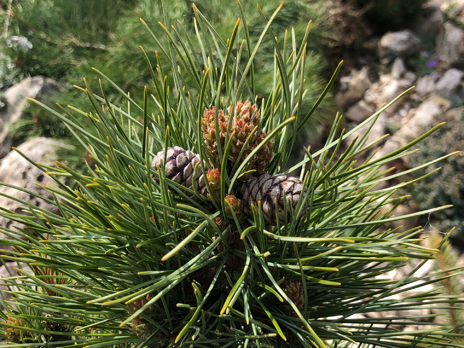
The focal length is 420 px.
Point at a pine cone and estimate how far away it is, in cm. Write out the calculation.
Position in the image: (271, 193)
Endpoints: (241, 193), (308, 200)
Apparent size = sqrt((308 - 241)^2 + (200 - 193)^2) = 67 px
True size: about 2.6 cm
Depth = focal length * true size / apparent size = 420 * 2.6 / 67 = 16.3 cm
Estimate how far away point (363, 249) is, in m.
0.157
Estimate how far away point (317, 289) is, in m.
0.184
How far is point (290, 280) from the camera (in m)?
0.178
